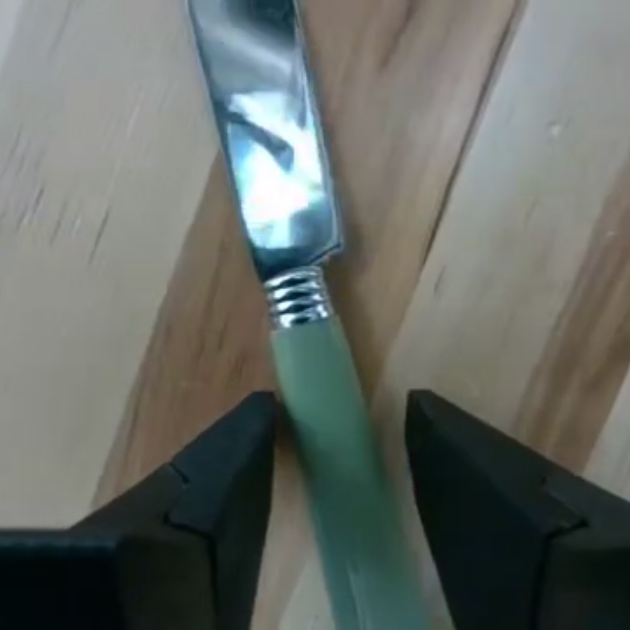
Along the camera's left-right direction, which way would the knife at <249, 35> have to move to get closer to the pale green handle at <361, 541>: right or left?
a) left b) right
b
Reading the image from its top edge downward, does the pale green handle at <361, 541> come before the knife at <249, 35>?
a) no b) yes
a
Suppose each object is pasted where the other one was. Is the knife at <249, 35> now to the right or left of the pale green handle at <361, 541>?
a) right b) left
a
